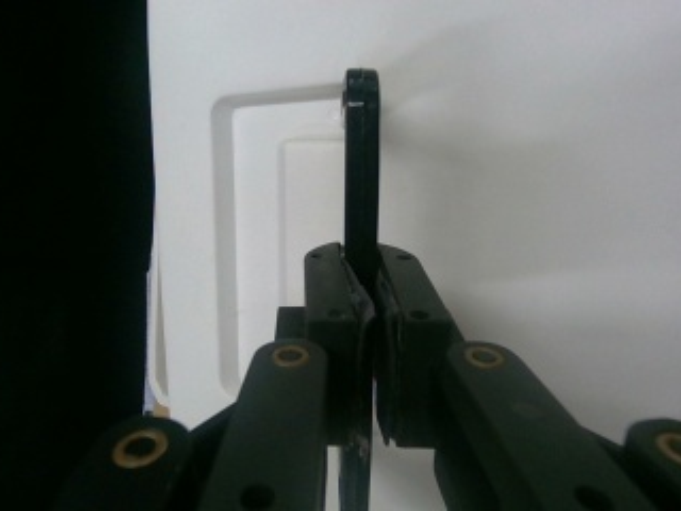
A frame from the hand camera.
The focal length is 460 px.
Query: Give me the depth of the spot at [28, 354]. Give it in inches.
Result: The camera sees the spot at [28, 354] at a depth of 38.7 inches.
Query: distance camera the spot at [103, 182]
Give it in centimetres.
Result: Along the camera's viewing axis, the spot at [103, 182] is 103.0 centimetres out.
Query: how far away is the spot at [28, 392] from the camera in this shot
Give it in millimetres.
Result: The spot at [28, 392] appears at a camera distance of 980 millimetres.
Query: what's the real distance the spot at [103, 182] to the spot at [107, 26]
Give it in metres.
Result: distance from the spot at [103, 182] to the spot at [107, 26] is roughly 0.337 metres
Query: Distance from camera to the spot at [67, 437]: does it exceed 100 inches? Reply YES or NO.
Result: NO
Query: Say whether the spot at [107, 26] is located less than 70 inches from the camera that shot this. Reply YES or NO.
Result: YES
